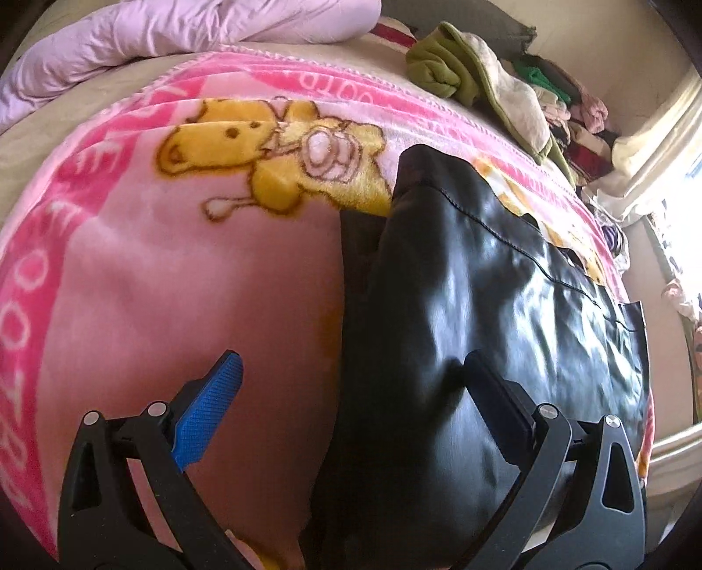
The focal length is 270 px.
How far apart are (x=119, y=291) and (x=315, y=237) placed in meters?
0.123

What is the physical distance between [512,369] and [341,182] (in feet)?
0.582

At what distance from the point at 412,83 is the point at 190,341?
702 millimetres

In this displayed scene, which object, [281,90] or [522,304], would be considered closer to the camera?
[522,304]

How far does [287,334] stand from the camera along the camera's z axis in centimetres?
13.1

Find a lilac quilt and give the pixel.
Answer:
(175, 34)

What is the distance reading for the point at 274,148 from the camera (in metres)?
0.197

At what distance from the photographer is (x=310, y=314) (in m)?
0.141

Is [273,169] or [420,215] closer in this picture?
[420,215]

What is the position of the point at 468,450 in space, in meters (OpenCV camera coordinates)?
(0.049, 0.071, 0.088)

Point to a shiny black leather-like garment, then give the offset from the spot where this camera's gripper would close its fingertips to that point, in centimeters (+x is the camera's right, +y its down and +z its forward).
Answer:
[482,329], offset (6.3, -1.1, -1.4)

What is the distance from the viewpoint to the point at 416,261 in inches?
4.58

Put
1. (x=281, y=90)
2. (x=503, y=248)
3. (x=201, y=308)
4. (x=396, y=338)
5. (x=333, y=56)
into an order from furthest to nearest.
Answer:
1. (x=333, y=56)
2. (x=281, y=90)
3. (x=503, y=248)
4. (x=201, y=308)
5. (x=396, y=338)

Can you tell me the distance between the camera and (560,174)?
0.662 m

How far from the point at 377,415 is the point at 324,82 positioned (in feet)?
1.226

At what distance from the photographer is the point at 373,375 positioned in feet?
0.315

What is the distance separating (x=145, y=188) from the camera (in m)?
0.141

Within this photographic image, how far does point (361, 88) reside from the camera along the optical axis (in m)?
0.321

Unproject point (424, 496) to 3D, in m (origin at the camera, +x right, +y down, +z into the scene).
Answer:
(0.027, 0.078, 0.072)

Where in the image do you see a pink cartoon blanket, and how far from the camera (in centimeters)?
(175, 285), 11.9 centimeters
